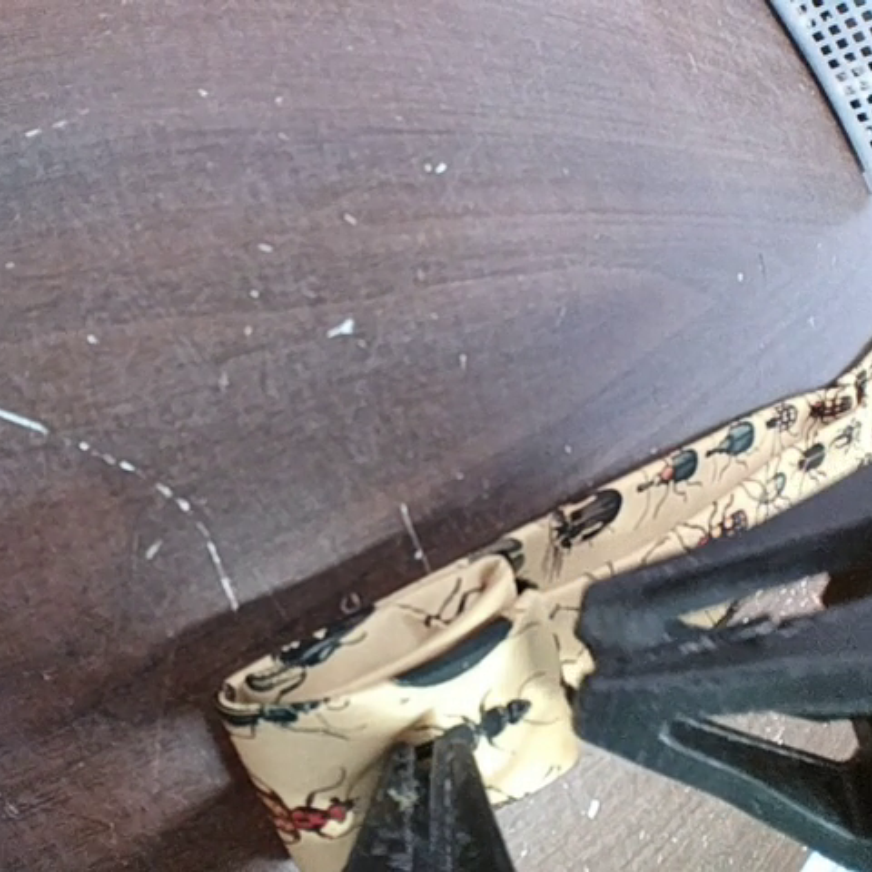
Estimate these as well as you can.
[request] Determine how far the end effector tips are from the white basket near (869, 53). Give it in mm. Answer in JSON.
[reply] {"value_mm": 447}
